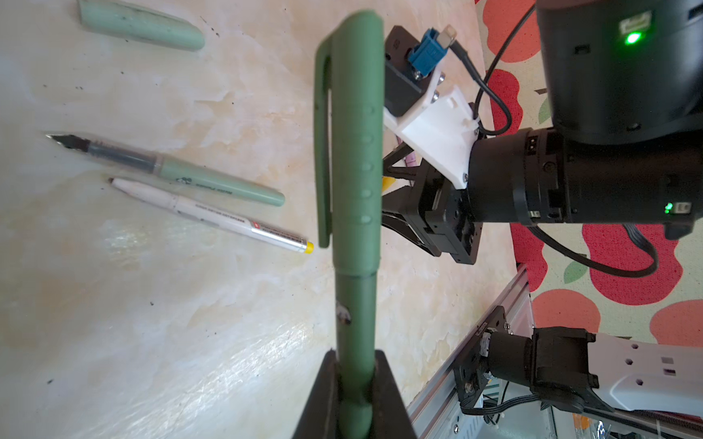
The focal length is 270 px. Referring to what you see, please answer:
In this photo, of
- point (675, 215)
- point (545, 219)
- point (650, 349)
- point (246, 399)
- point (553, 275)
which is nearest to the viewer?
point (675, 215)

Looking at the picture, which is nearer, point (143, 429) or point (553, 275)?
point (143, 429)

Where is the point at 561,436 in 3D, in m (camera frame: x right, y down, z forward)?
(0.524, 0.505, 0.697)

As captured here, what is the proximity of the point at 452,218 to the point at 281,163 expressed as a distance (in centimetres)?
13.5

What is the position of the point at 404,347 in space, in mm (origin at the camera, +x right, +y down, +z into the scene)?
(59, 133, 309)

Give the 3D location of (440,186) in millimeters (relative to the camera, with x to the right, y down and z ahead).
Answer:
(62, -22, 188)

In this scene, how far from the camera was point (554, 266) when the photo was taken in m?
0.623

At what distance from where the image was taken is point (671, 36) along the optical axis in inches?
3.50

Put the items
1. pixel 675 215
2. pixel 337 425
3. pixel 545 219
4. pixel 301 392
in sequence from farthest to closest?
pixel 301 392
pixel 545 219
pixel 675 215
pixel 337 425

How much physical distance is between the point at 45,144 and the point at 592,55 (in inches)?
9.54

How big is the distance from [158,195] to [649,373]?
475 mm

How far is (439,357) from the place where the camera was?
0.357 meters

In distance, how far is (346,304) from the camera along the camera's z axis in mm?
69

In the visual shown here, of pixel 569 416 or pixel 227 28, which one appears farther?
pixel 569 416

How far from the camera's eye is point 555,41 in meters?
0.108

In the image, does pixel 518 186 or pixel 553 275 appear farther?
pixel 553 275

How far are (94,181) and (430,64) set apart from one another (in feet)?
0.611

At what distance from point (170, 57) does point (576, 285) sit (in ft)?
2.571

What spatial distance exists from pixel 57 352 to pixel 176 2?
195 mm

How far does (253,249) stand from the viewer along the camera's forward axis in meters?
0.197

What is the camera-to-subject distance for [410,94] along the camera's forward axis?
151 mm

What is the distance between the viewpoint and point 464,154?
0.182 m

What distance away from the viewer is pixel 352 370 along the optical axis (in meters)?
0.073
